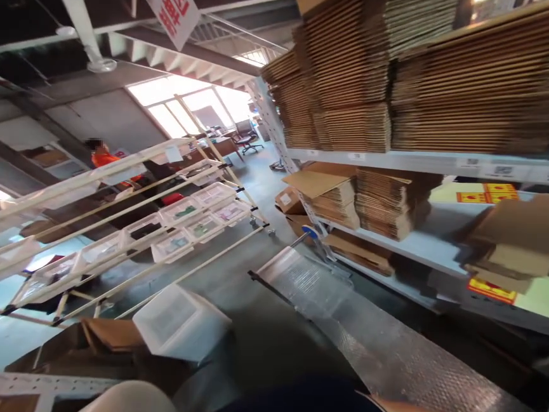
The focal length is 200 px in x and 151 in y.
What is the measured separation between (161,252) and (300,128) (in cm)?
190.3

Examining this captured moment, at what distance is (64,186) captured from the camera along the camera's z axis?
1.201 meters

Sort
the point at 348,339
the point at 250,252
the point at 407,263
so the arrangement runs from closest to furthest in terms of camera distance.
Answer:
1. the point at 348,339
2. the point at 407,263
3. the point at 250,252

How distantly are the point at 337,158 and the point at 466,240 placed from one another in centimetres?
61.2

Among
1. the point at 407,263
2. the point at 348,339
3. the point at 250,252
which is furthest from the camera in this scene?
the point at 250,252

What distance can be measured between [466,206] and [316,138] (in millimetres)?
792

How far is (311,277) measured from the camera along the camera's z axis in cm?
102.0

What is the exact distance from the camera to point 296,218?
1517 millimetres

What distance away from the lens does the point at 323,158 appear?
71.4 centimetres

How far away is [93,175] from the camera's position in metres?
1.205

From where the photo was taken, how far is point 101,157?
280.7cm

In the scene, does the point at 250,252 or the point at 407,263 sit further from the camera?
the point at 250,252

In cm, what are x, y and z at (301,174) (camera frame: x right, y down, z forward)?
(11.6, -18.0, 85.6)

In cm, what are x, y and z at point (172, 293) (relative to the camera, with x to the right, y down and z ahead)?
(-72.2, 81.8, 142.4)

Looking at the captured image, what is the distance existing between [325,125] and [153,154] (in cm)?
108.9

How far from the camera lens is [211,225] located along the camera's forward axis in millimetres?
1905

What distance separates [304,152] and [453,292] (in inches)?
41.16

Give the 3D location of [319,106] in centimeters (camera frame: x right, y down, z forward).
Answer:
(12.2, -35.6, 53.6)

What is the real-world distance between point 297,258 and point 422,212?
661 mm

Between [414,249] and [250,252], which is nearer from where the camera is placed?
[414,249]

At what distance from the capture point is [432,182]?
2.185 feet

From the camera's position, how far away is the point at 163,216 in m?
1.687

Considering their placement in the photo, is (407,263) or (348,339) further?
(407,263)
